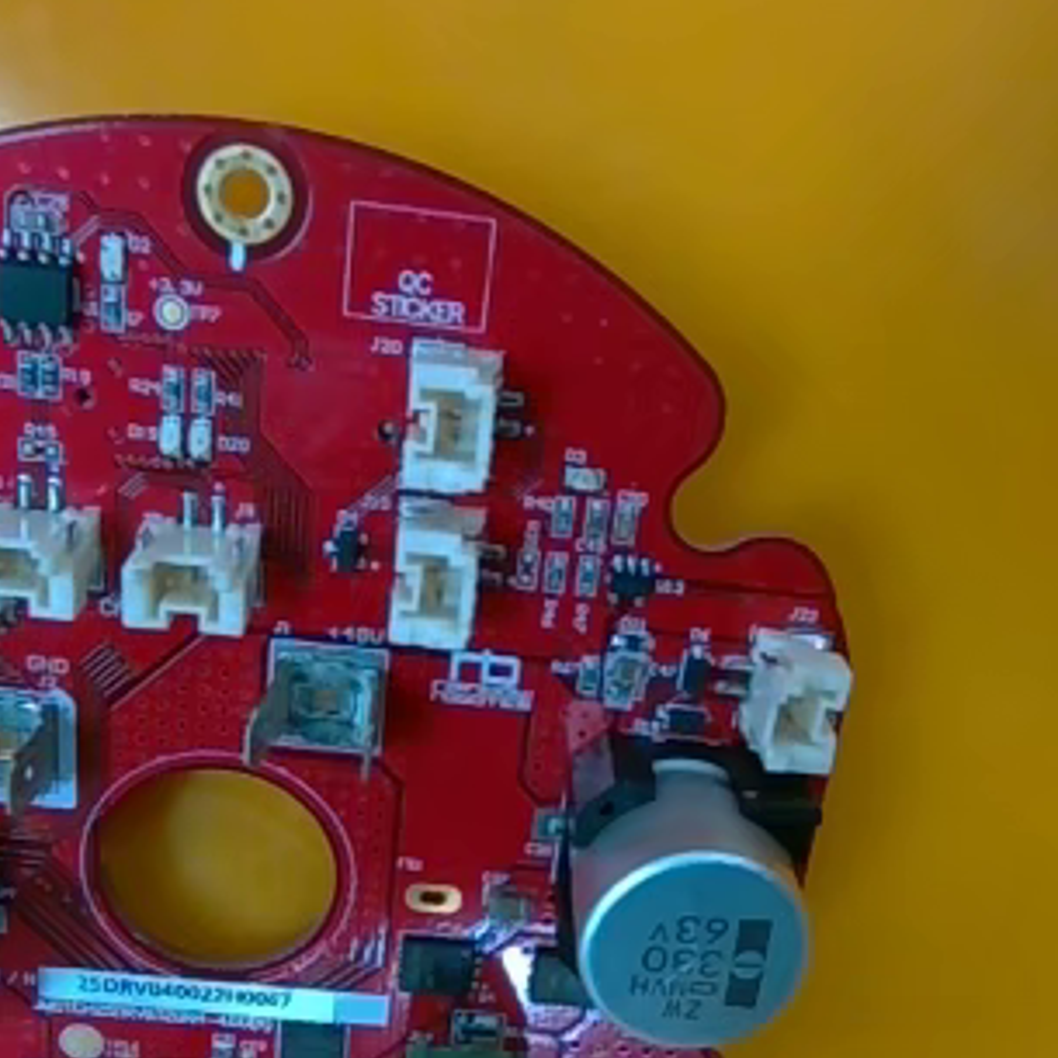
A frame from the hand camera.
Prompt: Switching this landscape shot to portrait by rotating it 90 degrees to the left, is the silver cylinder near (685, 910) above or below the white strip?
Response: Above.

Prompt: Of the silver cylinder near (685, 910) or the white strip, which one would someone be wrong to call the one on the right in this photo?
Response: The white strip.

